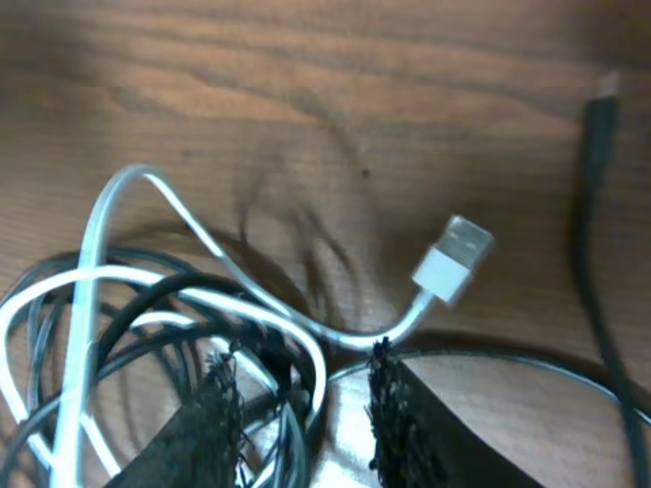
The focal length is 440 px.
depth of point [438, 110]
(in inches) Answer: 6.3 inches
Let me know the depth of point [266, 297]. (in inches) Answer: 6.6 inches
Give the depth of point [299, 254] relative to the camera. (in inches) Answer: 6.6 inches
